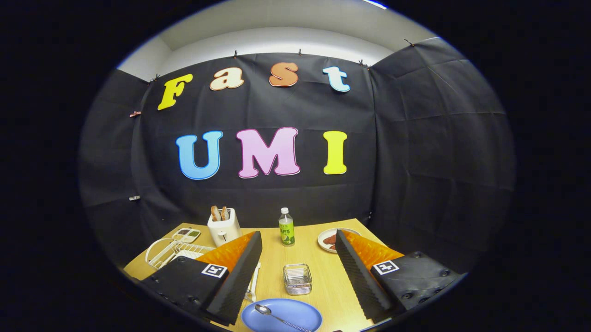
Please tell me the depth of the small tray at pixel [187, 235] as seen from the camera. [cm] 55.9 centimetres
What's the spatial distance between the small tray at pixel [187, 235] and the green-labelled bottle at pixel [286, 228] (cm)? 55.2 centimetres
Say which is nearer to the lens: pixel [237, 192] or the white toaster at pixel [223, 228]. the white toaster at pixel [223, 228]
